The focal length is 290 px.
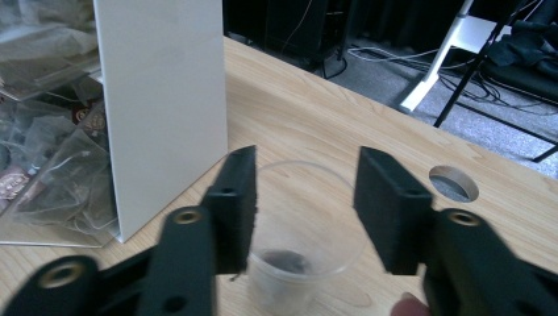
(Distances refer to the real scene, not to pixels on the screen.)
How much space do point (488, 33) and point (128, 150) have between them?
166.8 cm

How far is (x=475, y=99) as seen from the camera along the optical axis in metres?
1.508

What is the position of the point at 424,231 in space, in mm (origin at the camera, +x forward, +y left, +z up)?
(74, -38, -19)

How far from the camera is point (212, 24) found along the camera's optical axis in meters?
0.196

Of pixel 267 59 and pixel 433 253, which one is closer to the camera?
pixel 433 253

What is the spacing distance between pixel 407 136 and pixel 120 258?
319 mm

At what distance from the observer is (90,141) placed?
16.4cm

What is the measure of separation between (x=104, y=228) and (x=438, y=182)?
1.046 feet

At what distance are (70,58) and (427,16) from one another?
2.000 metres

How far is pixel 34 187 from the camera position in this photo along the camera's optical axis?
5.89 inches

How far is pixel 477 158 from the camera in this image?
0.324 metres

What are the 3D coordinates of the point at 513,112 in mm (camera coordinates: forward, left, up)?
(1459, -1210, 232)

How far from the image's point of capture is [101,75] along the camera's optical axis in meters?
0.155

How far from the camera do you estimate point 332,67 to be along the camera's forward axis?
1.672m

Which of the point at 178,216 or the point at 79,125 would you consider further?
the point at 79,125

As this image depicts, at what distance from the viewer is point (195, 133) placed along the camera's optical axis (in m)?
0.237

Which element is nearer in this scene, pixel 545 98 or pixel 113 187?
pixel 113 187

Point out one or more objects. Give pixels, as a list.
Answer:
- small clear plastic cup (299, 231)
